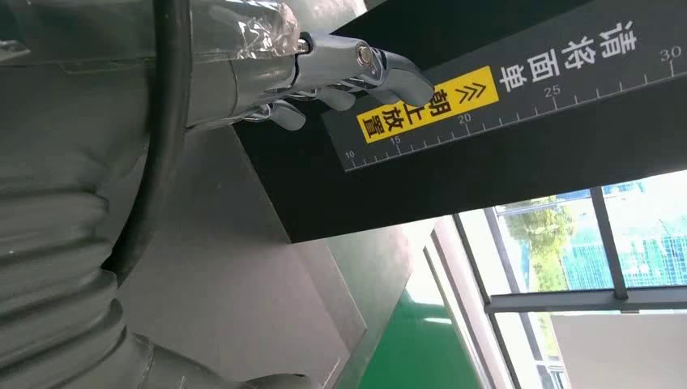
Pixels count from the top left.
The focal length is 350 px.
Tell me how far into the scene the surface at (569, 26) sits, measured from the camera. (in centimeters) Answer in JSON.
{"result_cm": 17.3}
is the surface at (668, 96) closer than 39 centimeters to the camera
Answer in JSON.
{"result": true}
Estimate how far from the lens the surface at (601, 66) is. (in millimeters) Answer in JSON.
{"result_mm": 174}
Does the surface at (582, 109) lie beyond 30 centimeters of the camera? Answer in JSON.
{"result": false}
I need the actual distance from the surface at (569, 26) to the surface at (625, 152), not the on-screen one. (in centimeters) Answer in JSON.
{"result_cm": 7.3}
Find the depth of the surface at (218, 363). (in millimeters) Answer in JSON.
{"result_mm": 238}
